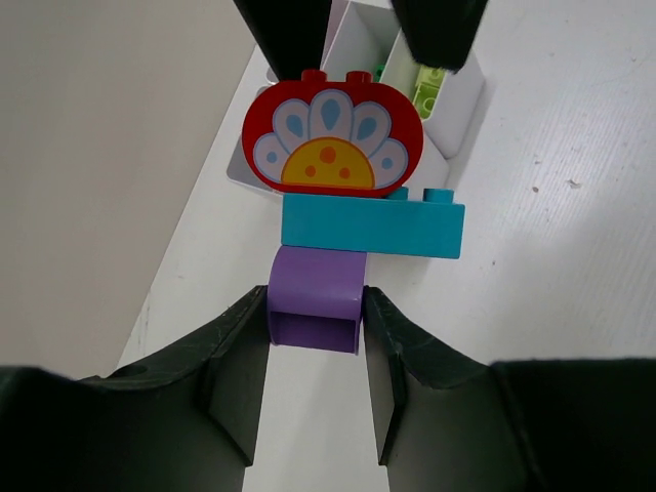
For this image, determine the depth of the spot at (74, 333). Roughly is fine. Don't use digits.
fifty-seven centimetres
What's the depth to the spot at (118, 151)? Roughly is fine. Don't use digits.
fifty-four centimetres
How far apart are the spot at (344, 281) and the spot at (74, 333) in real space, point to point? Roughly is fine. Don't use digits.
fifty-eight centimetres
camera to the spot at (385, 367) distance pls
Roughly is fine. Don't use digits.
eight centimetres
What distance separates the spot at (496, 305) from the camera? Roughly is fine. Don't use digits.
thirty-three centimetres
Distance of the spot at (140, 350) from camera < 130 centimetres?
yep
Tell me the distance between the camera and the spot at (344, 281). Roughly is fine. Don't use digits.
thirteen centimetres
